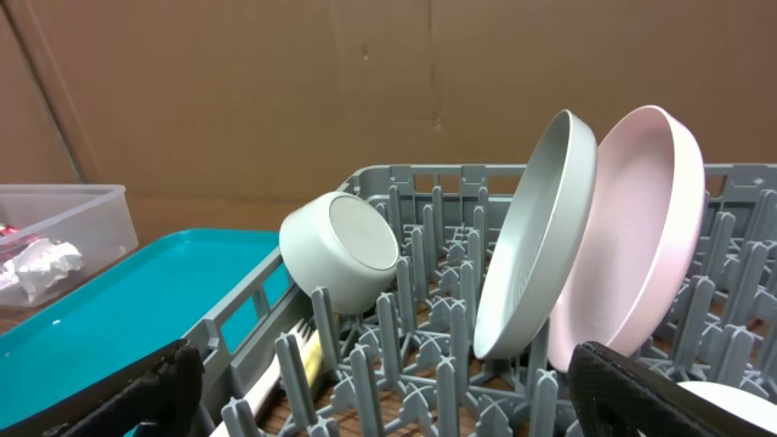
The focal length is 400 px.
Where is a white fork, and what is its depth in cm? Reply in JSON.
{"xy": [257, 395], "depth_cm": 28.6}
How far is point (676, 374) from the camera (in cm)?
28.8
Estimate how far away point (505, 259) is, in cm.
36.0
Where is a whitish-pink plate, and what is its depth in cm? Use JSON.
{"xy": [635, 254], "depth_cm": 25.3}
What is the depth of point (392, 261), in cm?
35.5
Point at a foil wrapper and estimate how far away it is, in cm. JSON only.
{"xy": [46, 260], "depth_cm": 48.0}
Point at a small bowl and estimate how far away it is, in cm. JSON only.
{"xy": [338, 242], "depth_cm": 32.1}
